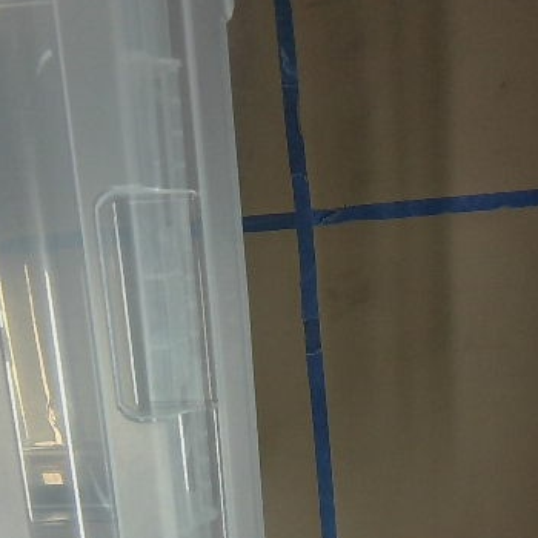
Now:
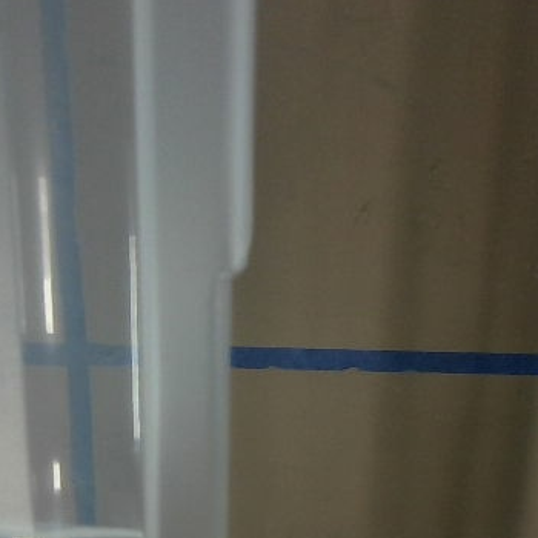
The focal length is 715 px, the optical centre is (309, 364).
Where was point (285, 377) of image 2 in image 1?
[454, 219]
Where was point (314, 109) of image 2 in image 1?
[462, 19]
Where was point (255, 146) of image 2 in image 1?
[423, 50]
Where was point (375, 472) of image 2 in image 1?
[525, 287]
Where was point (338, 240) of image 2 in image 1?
[486, 111]
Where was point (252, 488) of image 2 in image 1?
[435, 309]
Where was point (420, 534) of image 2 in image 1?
out of view
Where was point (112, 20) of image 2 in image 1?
out of view
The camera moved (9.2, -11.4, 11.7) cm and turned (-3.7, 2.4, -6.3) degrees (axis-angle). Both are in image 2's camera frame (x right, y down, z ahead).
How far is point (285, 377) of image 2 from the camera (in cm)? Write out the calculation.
Same point in image 1: (454, 219)
Lens distortion: small
Without the rotation = (454, 219) rotated by (3.7, -2.4, 6.3) degrees = (443, 187)
Parallax in y = 187 − 377 = -190 px
Pixels from centre = 187 − 364 = -177 px
Depth = (focal length × move down − pixels from centre × move ahead) ÷ parallax = (715 × (-11.4) − (-177) × 11.7) ÷ (-190) = (-8151 − (-2070.9)) ÷ (-190) = -6080.1 ÷ (-190) = 32.0 cm
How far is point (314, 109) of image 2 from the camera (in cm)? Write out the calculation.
Same point in image 1: (462, 19)
Lens distortion: small
Without the rotation = (462, 19) rotated by (3.7, -2.4, 6.3) degrees = (476, -18)
Parallax in x = 476 − 314 = 162 px
Pixels from centre = 476 − 309 = 167 px
Depth = (focal length × move right − pixels from centre × move ahead) ÷ parallax = (715 × 9.2 − 167 × 11.7) ÷ 162 = (6578 − 1953.9) ÷ 162 = 4624.1 ÷ 162 = 28.5 cm
